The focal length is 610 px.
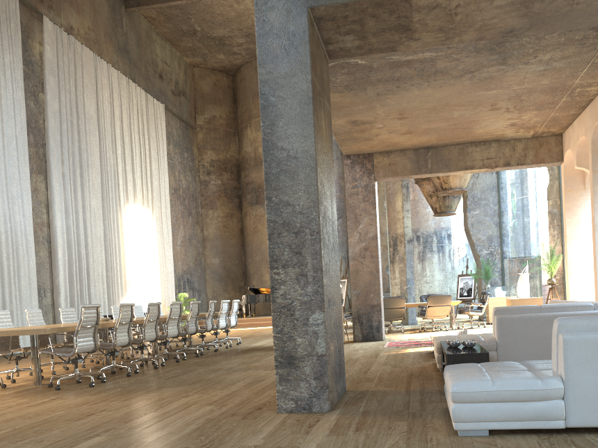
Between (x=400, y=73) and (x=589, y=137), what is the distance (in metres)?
3.94

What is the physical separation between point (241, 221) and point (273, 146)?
78.8 feet

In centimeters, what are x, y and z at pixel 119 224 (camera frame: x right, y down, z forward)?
(-565, 5, 1954)

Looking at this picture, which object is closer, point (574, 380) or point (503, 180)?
point (574, 380)

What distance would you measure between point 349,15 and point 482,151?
769 centimetres

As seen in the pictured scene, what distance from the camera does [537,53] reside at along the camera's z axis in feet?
26.2

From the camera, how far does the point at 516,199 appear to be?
4505cm

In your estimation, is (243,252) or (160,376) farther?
(243,252)

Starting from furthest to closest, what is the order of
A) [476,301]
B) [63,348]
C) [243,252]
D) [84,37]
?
[243,252] → [476,301] → [84,37] → [63,348]

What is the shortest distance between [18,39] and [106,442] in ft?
46.3

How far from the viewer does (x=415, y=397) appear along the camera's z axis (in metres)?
5.25

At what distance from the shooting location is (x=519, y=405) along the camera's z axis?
143 inches

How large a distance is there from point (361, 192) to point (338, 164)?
1532cm

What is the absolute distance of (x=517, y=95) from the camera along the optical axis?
9613 mm

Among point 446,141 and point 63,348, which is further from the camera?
point 446,141

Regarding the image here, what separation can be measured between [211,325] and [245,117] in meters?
17.5

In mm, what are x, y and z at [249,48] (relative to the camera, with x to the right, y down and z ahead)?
(-2059, -7227, 26924)

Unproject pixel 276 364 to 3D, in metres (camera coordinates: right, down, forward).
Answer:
(-0.19, 1.15, 4.93)

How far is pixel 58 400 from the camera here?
6.36 metres

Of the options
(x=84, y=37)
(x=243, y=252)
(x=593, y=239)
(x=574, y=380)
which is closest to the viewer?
(x=574, y=380)

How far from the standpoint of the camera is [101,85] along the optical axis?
64.1 feet

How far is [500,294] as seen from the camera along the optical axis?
25506 millimetres

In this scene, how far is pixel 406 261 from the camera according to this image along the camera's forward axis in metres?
18.4
